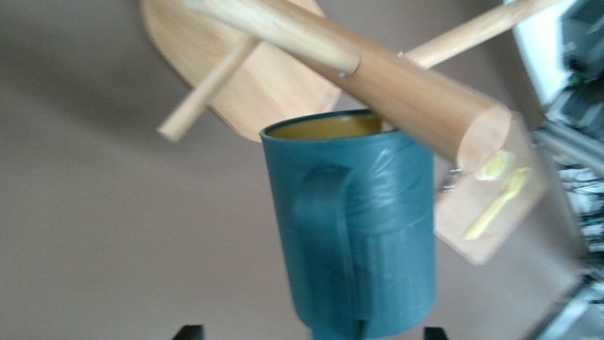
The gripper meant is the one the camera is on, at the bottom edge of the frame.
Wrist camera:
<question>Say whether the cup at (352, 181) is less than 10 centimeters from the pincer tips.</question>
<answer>yes</answer>
